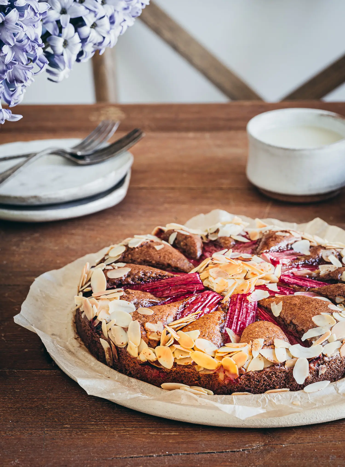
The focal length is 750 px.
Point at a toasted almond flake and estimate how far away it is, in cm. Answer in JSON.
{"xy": [305, 351], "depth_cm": 55.2}
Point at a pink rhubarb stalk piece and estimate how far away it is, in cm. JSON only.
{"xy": [171, 286], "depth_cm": 62.2}
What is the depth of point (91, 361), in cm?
59.9
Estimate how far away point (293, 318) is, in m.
0.57
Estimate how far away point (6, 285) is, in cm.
73.4
